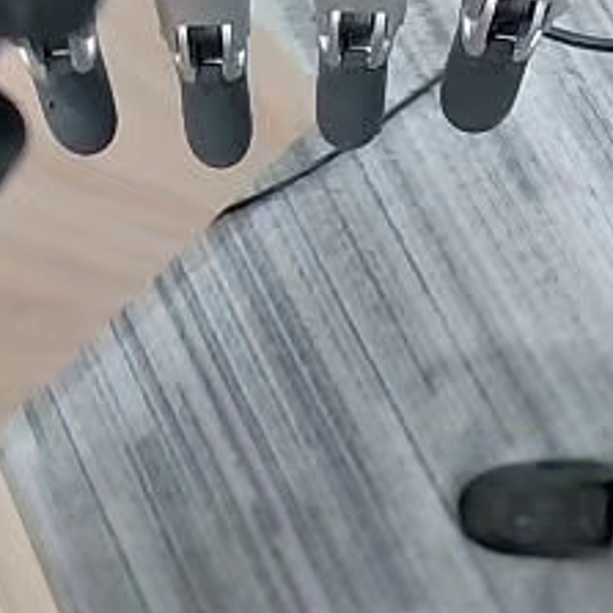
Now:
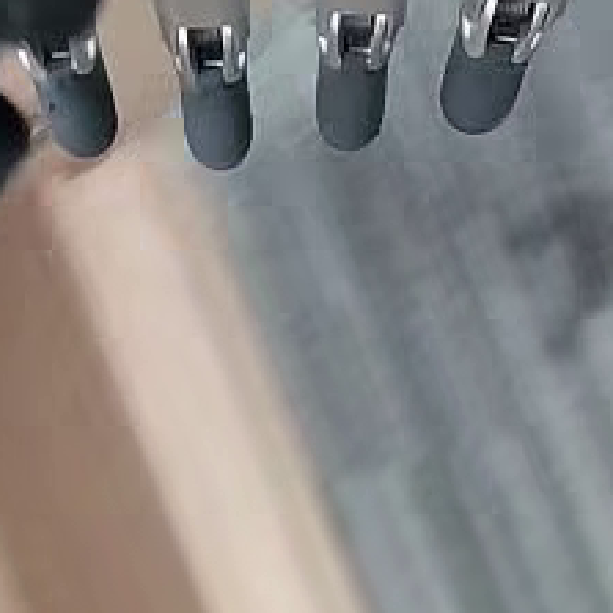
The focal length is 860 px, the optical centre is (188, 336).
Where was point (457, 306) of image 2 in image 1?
[275, 612]
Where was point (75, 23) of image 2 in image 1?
on the gripper
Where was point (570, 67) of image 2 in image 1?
[344, 384]
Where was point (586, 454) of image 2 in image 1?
out of view
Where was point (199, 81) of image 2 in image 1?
on the gripper
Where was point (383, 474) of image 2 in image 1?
out of view
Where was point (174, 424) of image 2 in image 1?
out of view
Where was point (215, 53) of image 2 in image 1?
on the gripper
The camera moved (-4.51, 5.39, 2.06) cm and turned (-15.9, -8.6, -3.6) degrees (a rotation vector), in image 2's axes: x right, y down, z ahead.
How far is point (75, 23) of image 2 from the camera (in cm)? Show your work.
Same point in image 1: it moves with the camera, so can't triangulate
Depth by eye ≈ 6.7 cm
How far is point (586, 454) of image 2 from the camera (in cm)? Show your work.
Same point in image 1: out of view, so can't triangulate
Depth by eye ≈ 62.6 cm
